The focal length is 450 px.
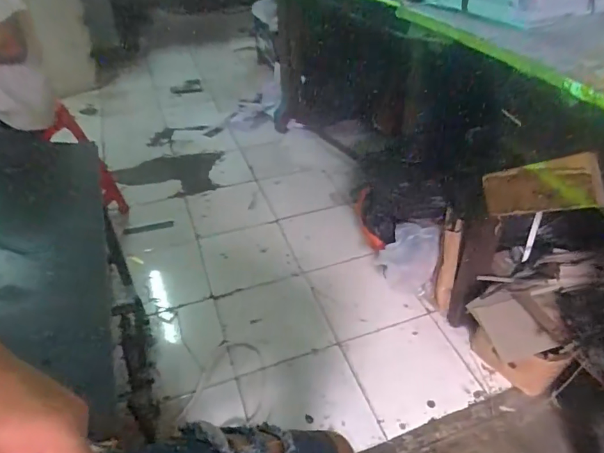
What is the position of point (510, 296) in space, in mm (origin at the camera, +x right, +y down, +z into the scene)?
(525, 177, 1110)

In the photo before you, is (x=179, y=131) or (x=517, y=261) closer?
(x=517, y=261)

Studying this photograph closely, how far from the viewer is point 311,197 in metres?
1.736

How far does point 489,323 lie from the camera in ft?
3.725

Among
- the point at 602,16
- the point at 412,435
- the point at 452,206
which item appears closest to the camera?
the point at 602,16

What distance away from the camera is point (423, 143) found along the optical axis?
4.073 feet

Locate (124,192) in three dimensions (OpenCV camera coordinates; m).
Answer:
(-0.717, -0.139, 1.867)

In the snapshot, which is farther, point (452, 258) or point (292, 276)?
point (292, 276)

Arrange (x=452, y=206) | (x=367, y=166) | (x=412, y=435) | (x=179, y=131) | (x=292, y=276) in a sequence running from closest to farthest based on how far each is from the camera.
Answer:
1. (x=412, y=435)
2. (x=452, y=206)
3. (x=292, y=276)
4. (x=367, y=166)
5. (x=179, y=131)

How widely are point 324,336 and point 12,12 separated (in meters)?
1.135

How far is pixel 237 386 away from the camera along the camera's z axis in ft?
3.884

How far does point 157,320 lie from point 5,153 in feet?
1.981

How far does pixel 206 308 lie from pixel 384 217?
60.3 centimetres

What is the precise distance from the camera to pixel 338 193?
5.614 ft

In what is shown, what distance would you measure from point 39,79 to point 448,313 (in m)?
1.287

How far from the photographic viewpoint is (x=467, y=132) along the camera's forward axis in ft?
3.538

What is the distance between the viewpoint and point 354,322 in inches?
51.47

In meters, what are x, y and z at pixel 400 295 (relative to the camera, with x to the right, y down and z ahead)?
(0.295, 0.207, 1.330)

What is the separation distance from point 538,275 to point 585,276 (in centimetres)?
11.3

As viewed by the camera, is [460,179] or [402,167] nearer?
[460,179]

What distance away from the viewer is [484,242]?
1.146 m

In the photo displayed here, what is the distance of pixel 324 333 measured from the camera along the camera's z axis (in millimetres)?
1295

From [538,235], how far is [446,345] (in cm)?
39.1
